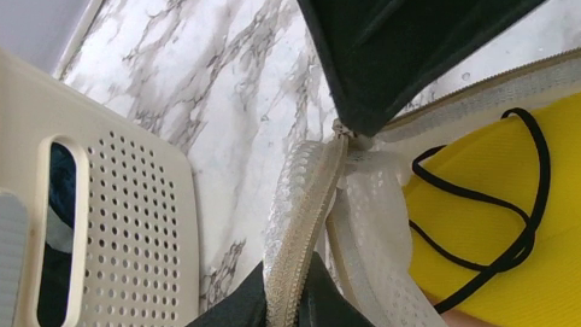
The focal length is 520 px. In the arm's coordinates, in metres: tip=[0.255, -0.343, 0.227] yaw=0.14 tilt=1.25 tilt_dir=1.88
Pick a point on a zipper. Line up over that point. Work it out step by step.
Zipper: at (282, 288)
Where the gripper would land: (453, 321)
Gap right in the image: about 0.018 m (measured parallel to the ground, though from here the point appears left of the landing spot)
Gap up in the image: about -0.015 m (measured parallel to the ground, though from here the point appears above the landing spot)
Image right, in the arm's axes = (cos(yaw), sin(yaw)) = (cos(0.14), sin(0.14)) = (0.990, 0.140)
Image up, in the arm's axes = (-sin(yaw), cos(yaw)) = (-0.140, 0.990)
Move = gap right * image right + gap up * image up = 0.018 * (0.990, 0.140) + (-0.015) * (-0.140, 0.990) = (0.020, -0.012) m
Goal = tip + move = (0.255, -0.343) + (0.020, -0.012) = (0.275, -0.355) m
Length of the move = sqrt(0.020^2 + (-0.012)^2) = 0.023 m
Lined up before moving (within 0.02 m)? 0.023 >= 0.02, so no
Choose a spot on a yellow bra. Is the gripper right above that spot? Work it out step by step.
Yellow bra: at (577, 280)
Where the gripper would land: (453, 321)
Gap right in the image: about 0.074 m
Gap up in the image: about 0.008 m
Image right, in the arm's axes = (cos(yaw), sin(yaw)) = (cos(0.14), sin(0.14)) = (0.990, 0.140)
Image up, in the arm's axes = (-sin(yaw), cos(yaw)) = (-0.140, 0.990)
Move = gap right * image right + gap up * image up = 0.074 * (0.990, 0.140) + 0.008 * (-0.140, 0.990) = (0.072, 0.018) m
Goal = tip + move = (0.255, -0.343) + (0.072, 0.018) = (0.327, -0.325) m
Length of the move = sqrt(0.072^2 + 0.018^2) = 0.074 m
Lined up (within 0.02 m)? 0.074 >= 0.02, so no
